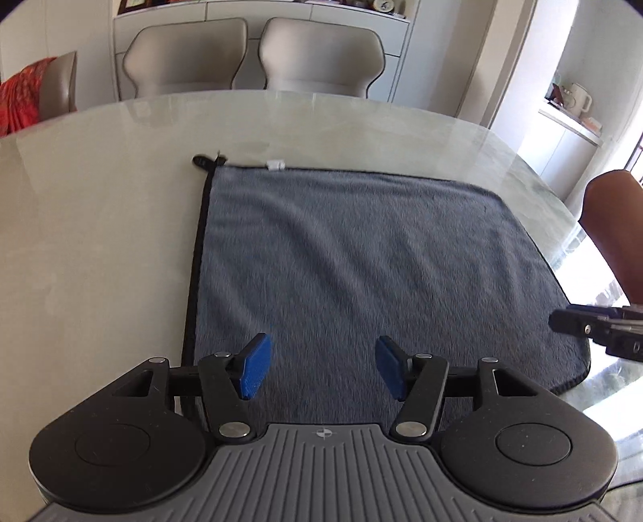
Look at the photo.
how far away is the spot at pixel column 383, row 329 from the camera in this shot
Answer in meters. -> 0.200m
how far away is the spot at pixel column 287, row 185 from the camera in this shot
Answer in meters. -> 0.289m
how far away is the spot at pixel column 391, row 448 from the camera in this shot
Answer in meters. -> 0.055m
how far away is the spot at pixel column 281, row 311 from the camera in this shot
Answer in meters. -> 0.197m
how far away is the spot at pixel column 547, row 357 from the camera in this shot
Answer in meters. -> 0.203m
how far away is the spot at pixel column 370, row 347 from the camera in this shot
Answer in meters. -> 0.190m
